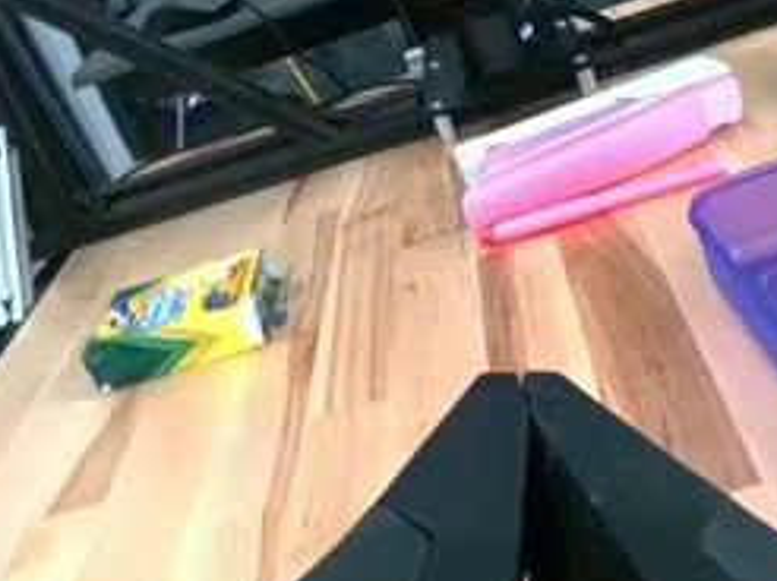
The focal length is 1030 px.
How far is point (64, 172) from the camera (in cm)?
78.2
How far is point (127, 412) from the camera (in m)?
0.53
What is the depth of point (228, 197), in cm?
77.7
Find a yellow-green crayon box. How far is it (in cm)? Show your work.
Location: (194, 317)
Opposite edges: (87, 350), (287, 288)
Apparent span = √((287 - 87)² + (350 - 288)²) = 209 px
Actual span ≈ 11.2 cm
Distance = focal length · actual span / apparent span = 1030 · 11.2 / 209 = 55.2 cm
